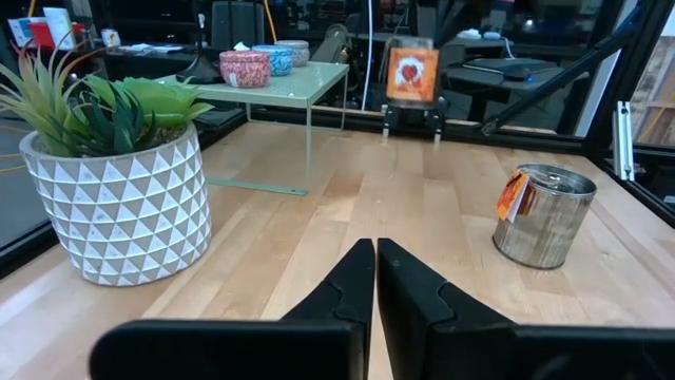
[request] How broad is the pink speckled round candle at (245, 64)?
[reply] 4.2 cm.
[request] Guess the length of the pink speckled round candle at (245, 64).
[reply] 6.1 cm.
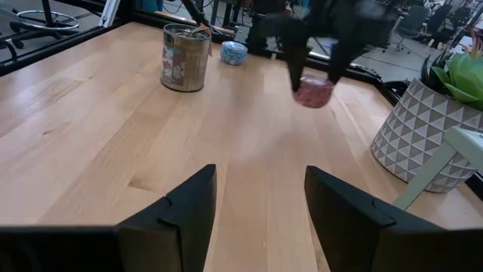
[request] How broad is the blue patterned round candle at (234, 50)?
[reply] 5.9 cm.
